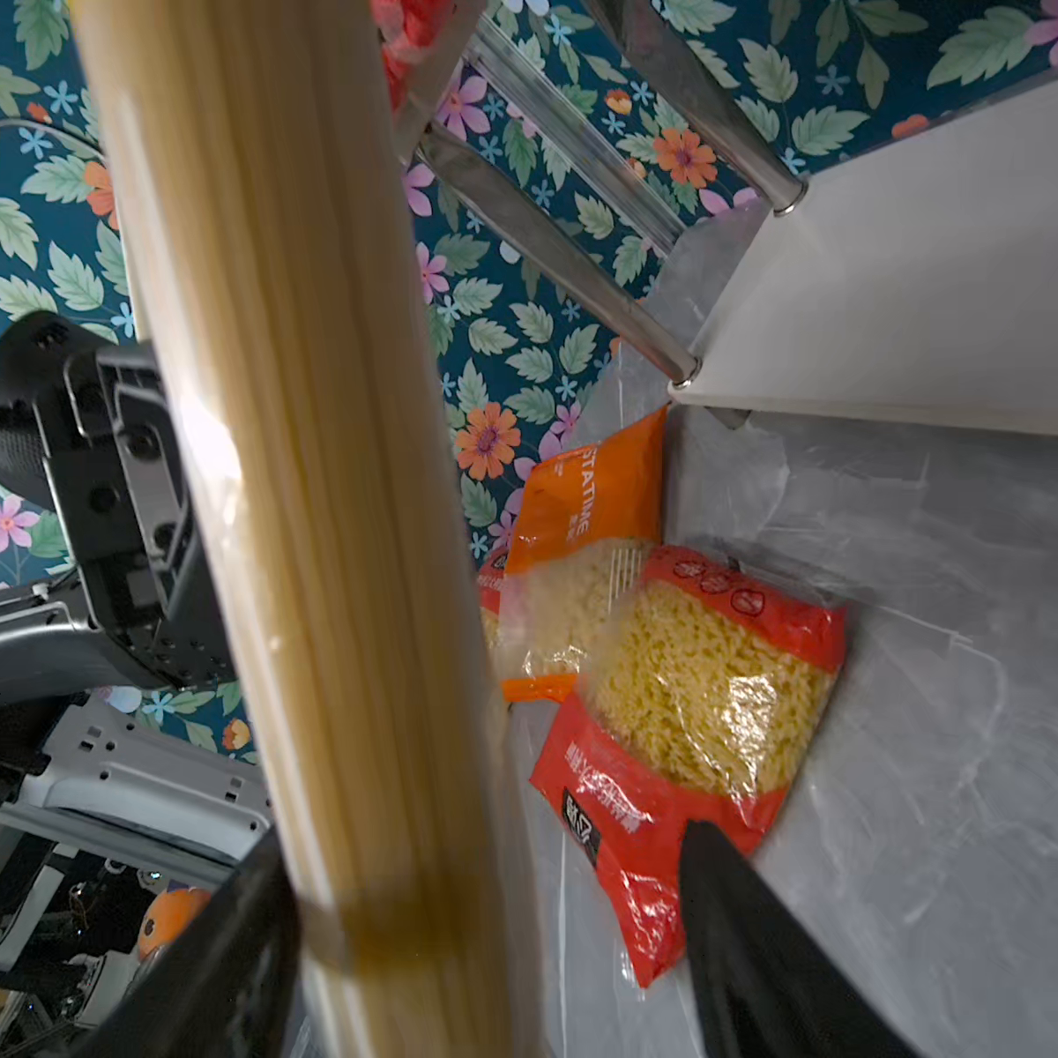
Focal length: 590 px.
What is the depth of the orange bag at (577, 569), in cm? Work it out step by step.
Real size ≈ 24.2 cm
Edge pixels: (548, 697), (609, 437)
Size in the image = √((609 − 548)² + (697 − 437)²) = 267 px
Depth = focal length × real size / size in the image = 590 × 24.2 / 267 = 53.5 cm
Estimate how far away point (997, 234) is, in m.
0.313
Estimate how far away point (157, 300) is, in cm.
6.2
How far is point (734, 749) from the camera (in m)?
0.339
